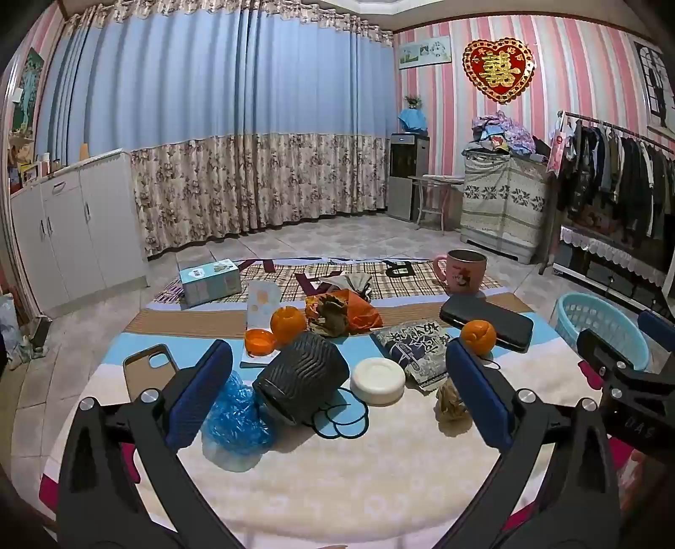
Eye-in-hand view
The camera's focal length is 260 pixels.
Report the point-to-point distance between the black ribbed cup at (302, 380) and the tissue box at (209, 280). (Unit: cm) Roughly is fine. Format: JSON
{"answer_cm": 29}

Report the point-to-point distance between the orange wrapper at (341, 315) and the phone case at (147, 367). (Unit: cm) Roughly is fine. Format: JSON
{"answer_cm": 28}

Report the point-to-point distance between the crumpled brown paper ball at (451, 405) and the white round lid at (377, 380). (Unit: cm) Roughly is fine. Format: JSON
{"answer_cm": 8}

